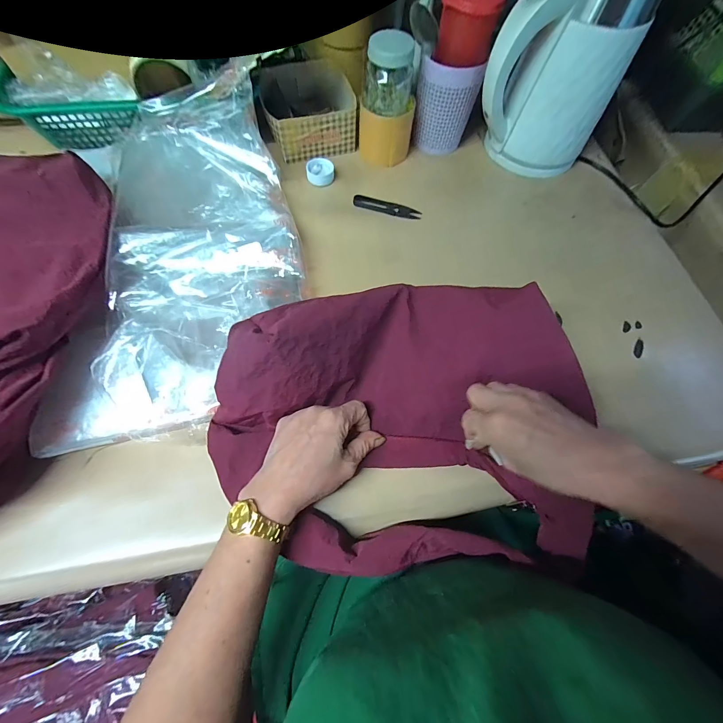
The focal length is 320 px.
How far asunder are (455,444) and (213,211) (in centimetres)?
42.3

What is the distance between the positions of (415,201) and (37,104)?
536 millimetres

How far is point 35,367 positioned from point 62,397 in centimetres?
3.9

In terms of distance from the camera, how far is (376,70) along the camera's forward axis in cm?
42.5

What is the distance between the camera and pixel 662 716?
0.148m

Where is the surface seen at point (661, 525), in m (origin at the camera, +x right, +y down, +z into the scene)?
(0.219, 0.120, 0.232)

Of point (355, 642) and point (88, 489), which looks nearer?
point (355, 642)

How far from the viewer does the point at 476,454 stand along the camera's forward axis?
33.0 centimetres

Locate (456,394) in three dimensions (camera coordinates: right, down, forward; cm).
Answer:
(9.9, 3.5, 33.1)

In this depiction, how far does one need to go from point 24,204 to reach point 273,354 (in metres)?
0.339

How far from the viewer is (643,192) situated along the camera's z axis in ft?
2.110

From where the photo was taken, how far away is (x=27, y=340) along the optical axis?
0.276 m

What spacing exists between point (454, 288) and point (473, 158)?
0.310 metres

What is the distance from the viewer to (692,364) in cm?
39.3

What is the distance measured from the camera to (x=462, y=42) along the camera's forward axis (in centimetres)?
41.3

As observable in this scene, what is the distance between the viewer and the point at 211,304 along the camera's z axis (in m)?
0.378

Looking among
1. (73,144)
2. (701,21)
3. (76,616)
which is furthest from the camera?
(701,21)

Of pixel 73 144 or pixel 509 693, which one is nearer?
pixel 509 693

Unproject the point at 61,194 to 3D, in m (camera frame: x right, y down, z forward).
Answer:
(-0.335, -0.186, 0.354)

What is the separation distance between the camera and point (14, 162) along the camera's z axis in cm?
35.7

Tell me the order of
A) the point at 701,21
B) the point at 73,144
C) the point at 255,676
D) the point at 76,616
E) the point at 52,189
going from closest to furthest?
the point at 255,676, the point at 52,189, the point at 76,616, the point at 73,144, the point at 701,21

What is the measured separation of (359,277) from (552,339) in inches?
9.42

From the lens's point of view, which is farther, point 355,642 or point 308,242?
point 308,242
